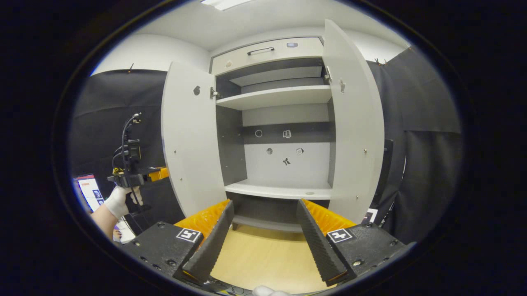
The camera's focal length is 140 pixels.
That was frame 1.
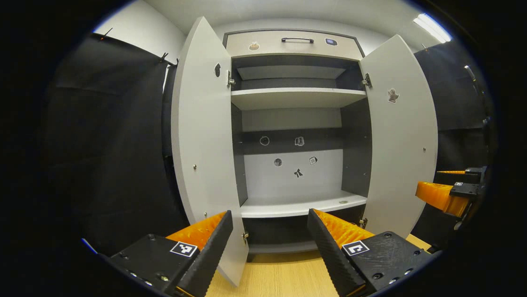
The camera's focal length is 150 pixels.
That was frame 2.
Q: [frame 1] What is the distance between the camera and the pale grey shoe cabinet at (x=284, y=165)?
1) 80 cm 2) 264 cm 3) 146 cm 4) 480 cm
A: 1
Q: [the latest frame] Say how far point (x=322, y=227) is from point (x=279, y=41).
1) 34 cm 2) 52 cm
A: 1
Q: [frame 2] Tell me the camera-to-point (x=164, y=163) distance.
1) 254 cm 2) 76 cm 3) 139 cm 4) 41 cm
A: 4
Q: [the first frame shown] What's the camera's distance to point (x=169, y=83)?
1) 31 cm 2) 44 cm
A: 1
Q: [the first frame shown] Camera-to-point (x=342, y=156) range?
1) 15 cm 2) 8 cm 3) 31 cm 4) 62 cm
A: 3
